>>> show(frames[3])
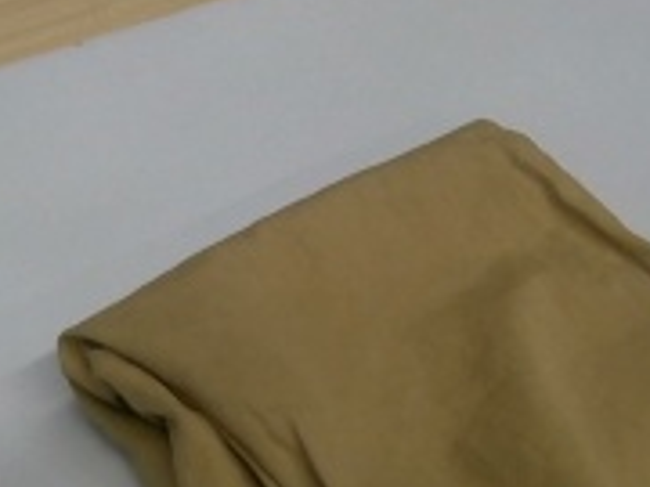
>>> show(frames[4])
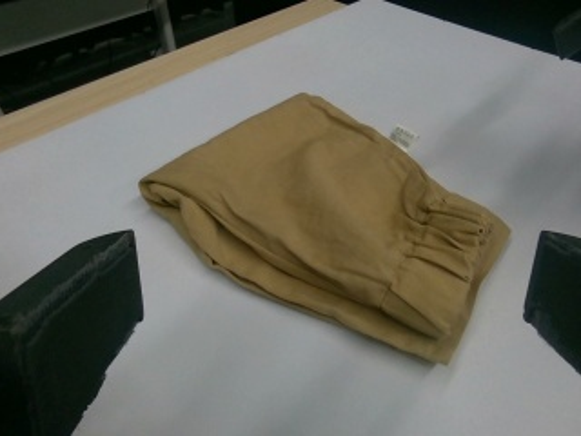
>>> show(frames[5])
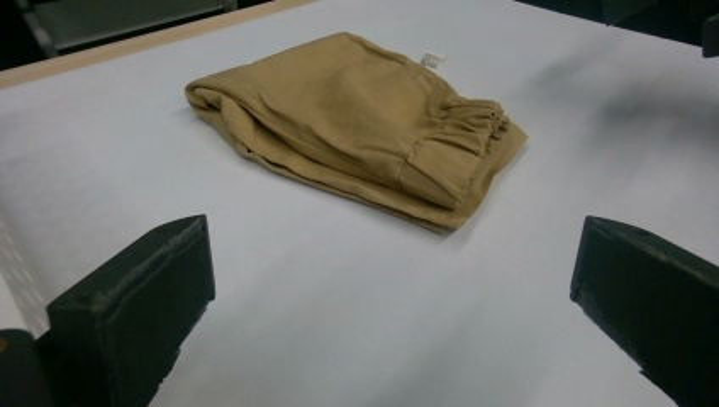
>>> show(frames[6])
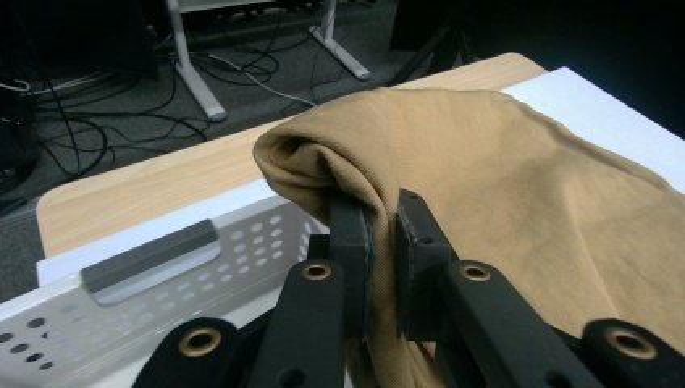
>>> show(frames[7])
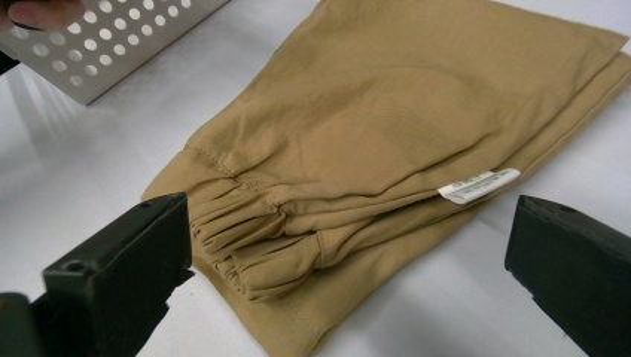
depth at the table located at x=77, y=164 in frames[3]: 0.277 m
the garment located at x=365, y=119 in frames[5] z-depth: 0.241 m
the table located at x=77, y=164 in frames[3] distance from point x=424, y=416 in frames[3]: 0.153 m
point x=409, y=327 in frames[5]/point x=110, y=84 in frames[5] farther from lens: point x=110, y=84 in frames[5]
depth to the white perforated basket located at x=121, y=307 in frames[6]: 0.225 m
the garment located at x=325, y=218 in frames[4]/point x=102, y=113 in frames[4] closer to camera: the garment located at x=325, y=218 in frames[4]
